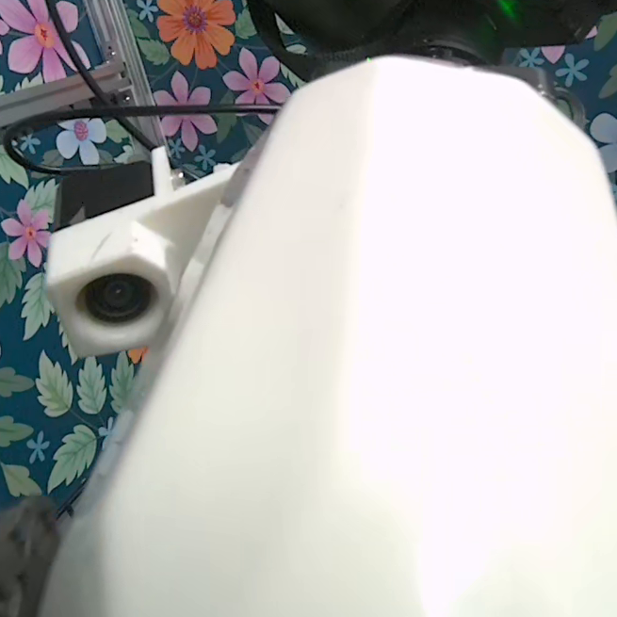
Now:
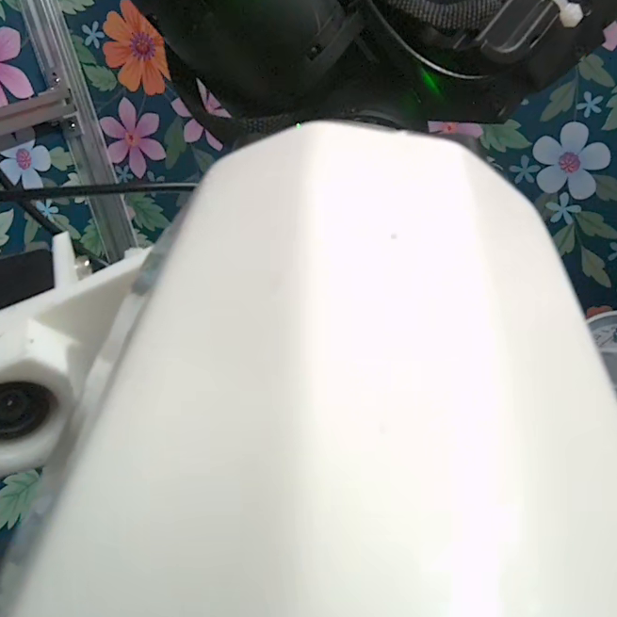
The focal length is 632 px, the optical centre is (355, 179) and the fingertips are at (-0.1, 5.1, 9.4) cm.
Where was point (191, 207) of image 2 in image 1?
[273, 128]
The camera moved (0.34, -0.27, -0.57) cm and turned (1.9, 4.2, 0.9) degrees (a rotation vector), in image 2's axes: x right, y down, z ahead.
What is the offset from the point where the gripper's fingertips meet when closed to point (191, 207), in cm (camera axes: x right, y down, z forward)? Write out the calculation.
Same point in image 1: (273, 128)
Lens distortion: small, but non-square pixels can throw off triangulation
Depth ≈ 9.1 cm
Right of the camera = (x − centre x) × depth ÷ focal length = (191 − 355) × 9.1 ÷ 632 = -2.4 cm
Down from the camera = (y − centre y) × depth ÷ focal length = (207 − 179) × 9.1 ÷ 632 = 0.4 cm
From the fingertips = (right, down, depth) − fingertips = (-2.4, 0.4, 9.1) − (-0.1, 5.1, 9.4) = (-2.3, -4.7, -0.3) cm
Between the fingers? no
